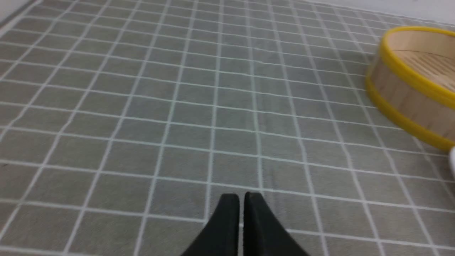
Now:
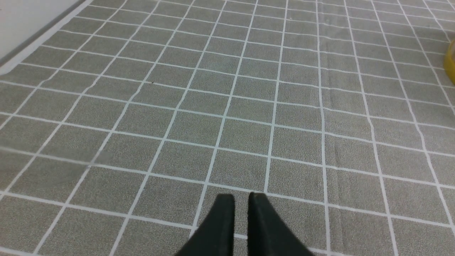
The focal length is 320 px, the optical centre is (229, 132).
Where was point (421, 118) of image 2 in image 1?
[346, 138]
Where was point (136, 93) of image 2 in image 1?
[67, 123]
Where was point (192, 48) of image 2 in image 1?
[127, 74]
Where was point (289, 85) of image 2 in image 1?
[225, 110]
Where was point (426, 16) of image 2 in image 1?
[348, 39]
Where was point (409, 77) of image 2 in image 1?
[335, 99]
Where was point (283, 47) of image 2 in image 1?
[218, 71]
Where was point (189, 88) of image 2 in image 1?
[124, 116]
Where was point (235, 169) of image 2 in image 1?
[174, 199]
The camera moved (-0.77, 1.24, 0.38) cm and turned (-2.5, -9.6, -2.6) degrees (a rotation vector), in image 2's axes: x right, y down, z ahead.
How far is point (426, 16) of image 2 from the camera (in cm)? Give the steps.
Same point in image 1: (348, 39)
Lens distortion: small
Without the rotation = (348, 39) rotated by (2.5, 9.6, 2.6) degrees = (421, 22)
Parallax in y = 22 - 16 = 6 px, too small to triangulate
Depth by eye ≈ 52.9 cm
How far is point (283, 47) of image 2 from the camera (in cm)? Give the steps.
Same point in image 1: (218, 71)
Lens distortion: small
Without the rotation = (218, 71) rotated by (2.5, 9.6, 2.6) degrees = (275, 57)
Parallax in y = 57 - 47 = 10 px
Pixels from centre = 57 - 132 = -75 px
Depth = (focal length · move down - pixels from centre · move ahead) / parallax = (320 · 1.24 - (-75) · 0.38) / 10 = (396.8 - (-28.5)) / 10 = 425.3 / 10 = 42.5 cm
